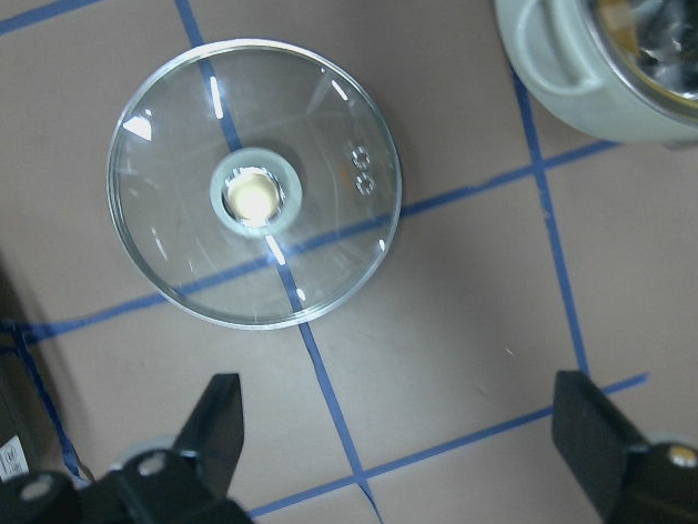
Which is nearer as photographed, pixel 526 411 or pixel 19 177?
pixel 19 177

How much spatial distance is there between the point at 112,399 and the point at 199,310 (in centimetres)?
11.5

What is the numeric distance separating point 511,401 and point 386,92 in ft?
1.018

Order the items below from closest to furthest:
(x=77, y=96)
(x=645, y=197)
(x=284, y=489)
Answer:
(x=77, y=96)
(x=645, y=197)
(x=284, y=489)

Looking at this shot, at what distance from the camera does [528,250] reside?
1.526ft

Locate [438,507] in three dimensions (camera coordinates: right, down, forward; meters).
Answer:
(0.090, 0.247, 0.521)

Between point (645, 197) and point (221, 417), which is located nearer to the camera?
point (221, 417)

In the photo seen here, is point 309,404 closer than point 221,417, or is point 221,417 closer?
point 221,417

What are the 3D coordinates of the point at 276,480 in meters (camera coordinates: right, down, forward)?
(-0.069, 0.208, 0.497)

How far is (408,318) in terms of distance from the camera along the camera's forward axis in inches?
18.52

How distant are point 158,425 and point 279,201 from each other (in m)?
0.248

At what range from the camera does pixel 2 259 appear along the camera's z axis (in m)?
0.427

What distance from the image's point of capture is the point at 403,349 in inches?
18.79

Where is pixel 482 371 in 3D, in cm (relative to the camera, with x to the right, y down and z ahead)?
(12.6, 10.4, 49.0)

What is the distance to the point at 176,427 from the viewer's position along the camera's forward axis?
476mm

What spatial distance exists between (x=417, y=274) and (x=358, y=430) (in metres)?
0.160

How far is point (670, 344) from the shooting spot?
19.72 inches

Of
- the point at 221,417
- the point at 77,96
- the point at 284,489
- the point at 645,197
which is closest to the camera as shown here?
the point at 221,417

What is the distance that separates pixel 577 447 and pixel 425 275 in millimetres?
337

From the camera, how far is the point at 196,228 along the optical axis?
0.435 metres

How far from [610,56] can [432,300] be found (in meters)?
0.242

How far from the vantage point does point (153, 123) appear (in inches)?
16.24

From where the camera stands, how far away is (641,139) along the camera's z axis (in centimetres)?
37.4
